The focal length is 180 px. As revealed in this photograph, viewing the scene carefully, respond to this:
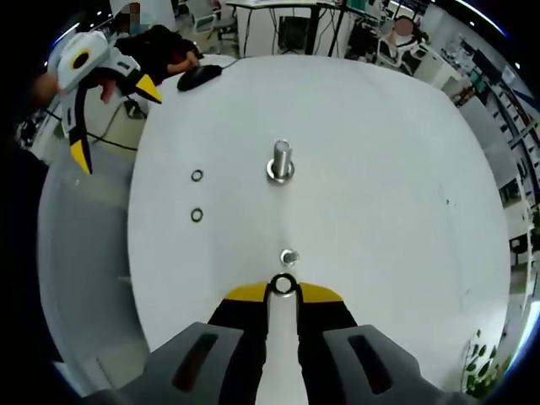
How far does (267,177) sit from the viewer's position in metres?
0.240

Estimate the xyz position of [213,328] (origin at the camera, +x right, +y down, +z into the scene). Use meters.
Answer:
(-0.025, 0.049, 0.056)

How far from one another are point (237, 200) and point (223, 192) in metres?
0.023

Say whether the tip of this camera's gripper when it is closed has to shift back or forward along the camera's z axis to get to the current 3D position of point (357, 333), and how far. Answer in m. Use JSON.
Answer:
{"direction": "back", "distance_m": 0.073}

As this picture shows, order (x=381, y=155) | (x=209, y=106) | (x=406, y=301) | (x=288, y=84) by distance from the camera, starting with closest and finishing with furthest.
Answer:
(x=406, y=301) → (x=381, y=155) → (x=209, y=106) → (x=288, y=84)

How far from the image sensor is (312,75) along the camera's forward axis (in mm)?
326

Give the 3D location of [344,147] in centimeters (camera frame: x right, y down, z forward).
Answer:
(11.0, -9.6, 26.1)

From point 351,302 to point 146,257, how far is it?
28.7 centimetres

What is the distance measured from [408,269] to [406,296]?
4.2 cm

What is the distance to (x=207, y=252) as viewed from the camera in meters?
0.207

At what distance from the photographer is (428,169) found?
26.2cm

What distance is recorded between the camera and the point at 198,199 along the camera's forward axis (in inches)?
8.97

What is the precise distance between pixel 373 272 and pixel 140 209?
35.2cm

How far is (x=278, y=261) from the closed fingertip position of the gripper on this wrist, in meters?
0.081

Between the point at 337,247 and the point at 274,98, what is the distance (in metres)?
0.279

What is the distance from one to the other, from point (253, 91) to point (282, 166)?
0.212 m

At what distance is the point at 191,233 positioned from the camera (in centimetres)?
21.3

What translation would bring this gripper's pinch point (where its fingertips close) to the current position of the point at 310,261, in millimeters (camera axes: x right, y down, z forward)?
(37, 5, 82)

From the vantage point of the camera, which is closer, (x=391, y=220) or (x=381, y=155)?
(x=391, y=220)

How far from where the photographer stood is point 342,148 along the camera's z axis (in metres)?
0.261

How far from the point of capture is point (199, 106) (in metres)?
0.285

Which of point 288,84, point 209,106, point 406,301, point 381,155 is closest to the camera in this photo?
point 406,301

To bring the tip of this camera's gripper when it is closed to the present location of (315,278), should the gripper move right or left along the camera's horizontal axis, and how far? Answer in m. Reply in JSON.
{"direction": "right", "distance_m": 0.043}

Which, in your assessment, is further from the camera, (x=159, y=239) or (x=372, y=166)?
(x=372, y=166)

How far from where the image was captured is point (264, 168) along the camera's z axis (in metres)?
0.244

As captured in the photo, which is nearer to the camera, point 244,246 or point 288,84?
point 244,246

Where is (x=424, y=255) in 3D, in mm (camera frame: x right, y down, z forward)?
(245, 80, 210)
